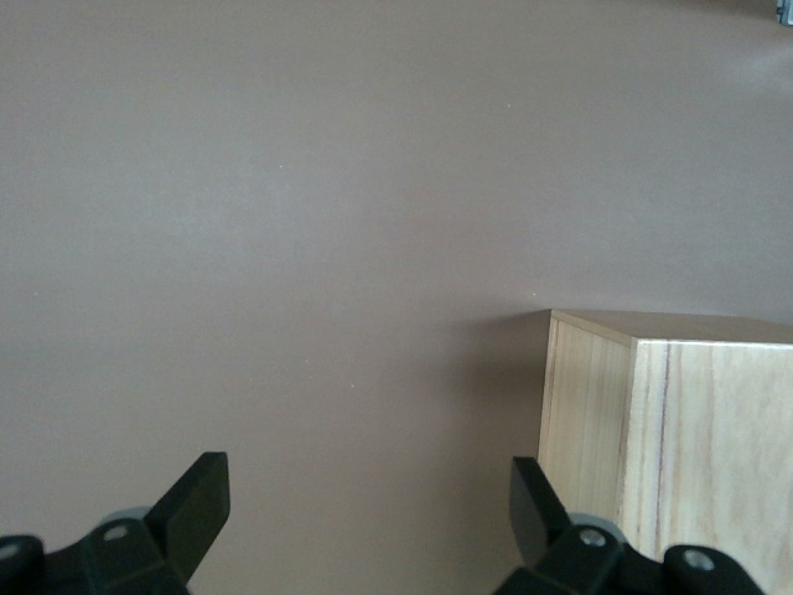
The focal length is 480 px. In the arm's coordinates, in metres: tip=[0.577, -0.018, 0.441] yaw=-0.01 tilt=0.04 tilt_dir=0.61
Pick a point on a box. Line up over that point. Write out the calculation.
Box: at (675, 459)
Going straight down, the gripper lands at: (380, 329)
Gap right in the image ≈ 0.258 m
Gap up in the image ≈ -0.096 m
Image right, in the arm's axes = (cos(yaw), sin(yaw)) = (cos(-0.01), sin(-0.01)) = (1.000, -0.010)
Image up, in the arm's axes = (-sin(yaw), cos(yaw)) = (0.010, 1.000)
Move = gap right × image right + gap up × image up = 0.258 × (1.000, -0.010) + (-0.096) × (0.010, 1.000) = (0.257, -0.099) m
New position = tip + move = (0.577, -0.018) + (0.257, -0.099) = (0.834, -0.117) m
Length of the move = √(0.257² + (-0.099)²) = 0.275 m
Lined up before the move (within 0.02 m)? 0.275 ≥ 0.02, so no
